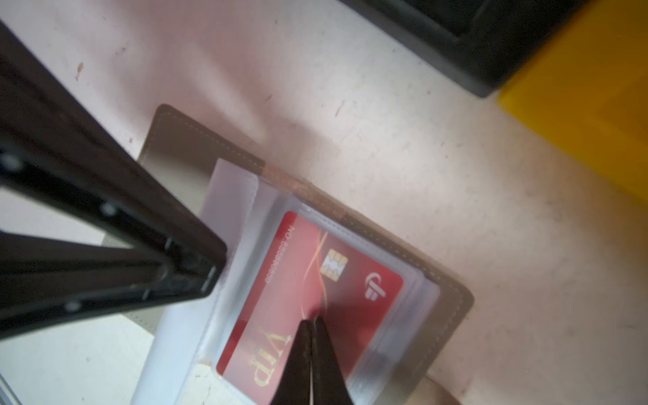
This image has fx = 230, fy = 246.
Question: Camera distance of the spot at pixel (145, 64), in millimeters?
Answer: 123 millimeters

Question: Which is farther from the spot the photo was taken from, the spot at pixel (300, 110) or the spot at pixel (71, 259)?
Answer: the spot at pixel (300, 110)

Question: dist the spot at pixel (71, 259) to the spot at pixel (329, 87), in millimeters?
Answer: 102 millimeters

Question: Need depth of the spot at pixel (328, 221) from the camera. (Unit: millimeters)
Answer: 96 millimeters

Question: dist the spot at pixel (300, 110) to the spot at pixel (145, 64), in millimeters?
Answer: 94 millimeters

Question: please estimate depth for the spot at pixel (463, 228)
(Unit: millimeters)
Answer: 91 millimeters

